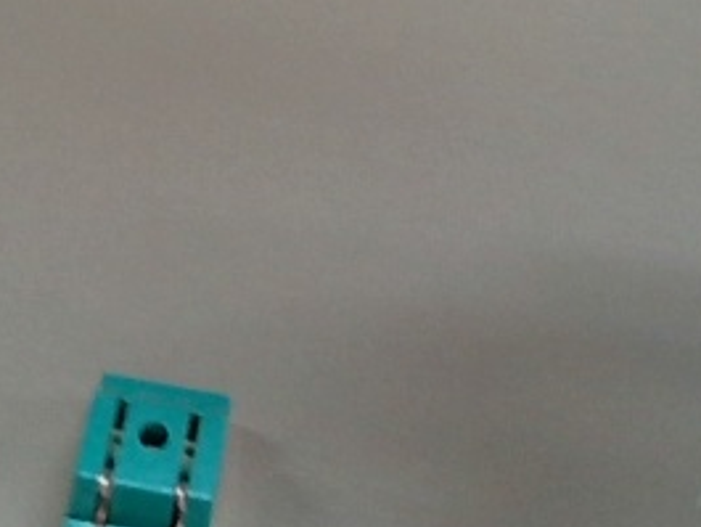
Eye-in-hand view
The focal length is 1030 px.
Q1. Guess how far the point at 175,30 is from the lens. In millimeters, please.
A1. 447 millimeters

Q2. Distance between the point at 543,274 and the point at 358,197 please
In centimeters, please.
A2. 7.8 centimeters

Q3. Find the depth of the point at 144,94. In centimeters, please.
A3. 42.3 centimeters

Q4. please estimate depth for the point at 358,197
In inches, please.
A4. 16.4 inches

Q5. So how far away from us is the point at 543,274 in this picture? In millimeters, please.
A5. 412 millimeters

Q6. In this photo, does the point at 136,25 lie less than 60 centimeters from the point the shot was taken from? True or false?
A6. True

